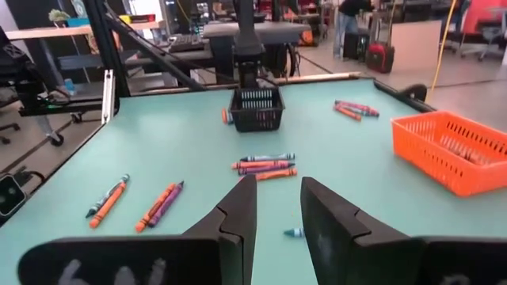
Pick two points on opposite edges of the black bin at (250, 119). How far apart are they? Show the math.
Real size ≈ 10.4 cm
Edge pixels: (230, 111), (283, 108)
Size in the image = √((283 − 230)² + (111 − 108)²) = 53 px
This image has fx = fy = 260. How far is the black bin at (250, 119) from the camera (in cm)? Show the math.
Distance = focal length × real size / size in the image = 260 × 10.4 / 53 = 51.0 cm
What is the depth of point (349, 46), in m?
4.371
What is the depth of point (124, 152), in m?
0.479
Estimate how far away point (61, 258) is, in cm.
3.7
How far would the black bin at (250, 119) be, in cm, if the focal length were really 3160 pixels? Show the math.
Distance = focal length × real size / size in the image = 3160 × 10.4 / 53 = 620.1 cm
